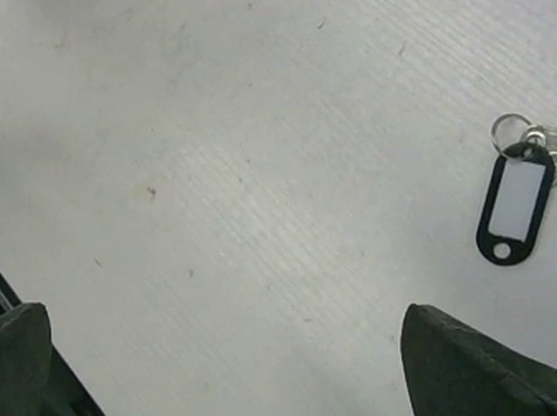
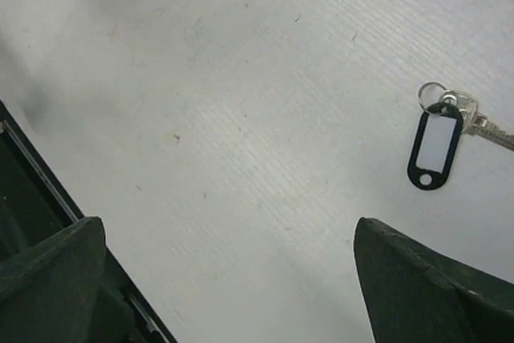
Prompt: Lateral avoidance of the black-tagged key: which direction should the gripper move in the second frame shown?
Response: left

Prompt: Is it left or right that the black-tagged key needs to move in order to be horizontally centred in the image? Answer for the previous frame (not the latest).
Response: left

